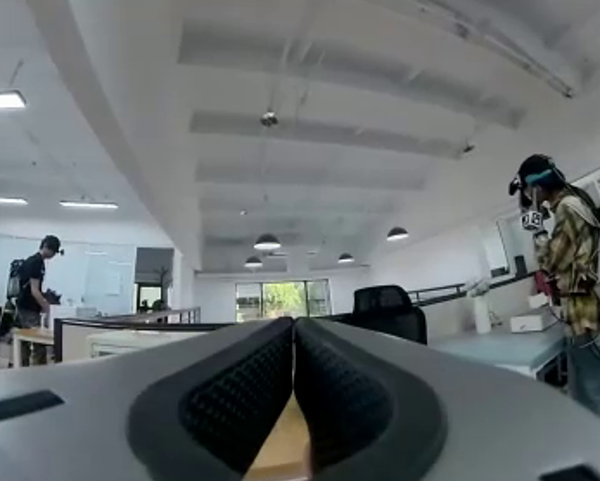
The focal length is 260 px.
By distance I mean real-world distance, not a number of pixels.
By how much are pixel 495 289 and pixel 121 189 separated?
620.0cm

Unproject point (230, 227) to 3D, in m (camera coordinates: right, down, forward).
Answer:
(-1.704, -0.296, 6.335)

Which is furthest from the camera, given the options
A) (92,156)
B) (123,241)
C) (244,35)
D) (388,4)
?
(123,241)

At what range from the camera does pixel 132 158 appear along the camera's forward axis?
1674mm

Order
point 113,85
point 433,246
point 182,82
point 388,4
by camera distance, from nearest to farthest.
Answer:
point 113,85
point 388,4
point 182,82
point 433,246

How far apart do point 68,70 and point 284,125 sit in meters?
3.32

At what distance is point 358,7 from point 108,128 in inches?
94.91

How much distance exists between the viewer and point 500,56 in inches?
82.91

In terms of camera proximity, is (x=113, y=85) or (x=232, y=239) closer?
(x=113, y=85)

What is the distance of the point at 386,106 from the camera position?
3488 mm

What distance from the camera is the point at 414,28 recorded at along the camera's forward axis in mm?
2078

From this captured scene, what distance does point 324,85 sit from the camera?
9.785 ft

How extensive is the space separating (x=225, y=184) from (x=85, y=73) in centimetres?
415.7

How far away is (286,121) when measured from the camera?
3.77m

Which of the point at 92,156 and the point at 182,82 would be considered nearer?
the point at 182,82

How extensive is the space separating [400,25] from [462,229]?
4.57m

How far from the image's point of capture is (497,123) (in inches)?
141.28

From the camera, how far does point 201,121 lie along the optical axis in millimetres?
3478

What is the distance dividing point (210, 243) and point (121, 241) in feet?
7.13

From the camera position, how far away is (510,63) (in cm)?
217.6

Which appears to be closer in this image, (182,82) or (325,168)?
(182,82)

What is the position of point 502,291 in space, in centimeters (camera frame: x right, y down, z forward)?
(160.7, 46.3, 182.0)

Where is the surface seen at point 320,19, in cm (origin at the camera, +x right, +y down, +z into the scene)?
(21.4, -213.6, 199.7)
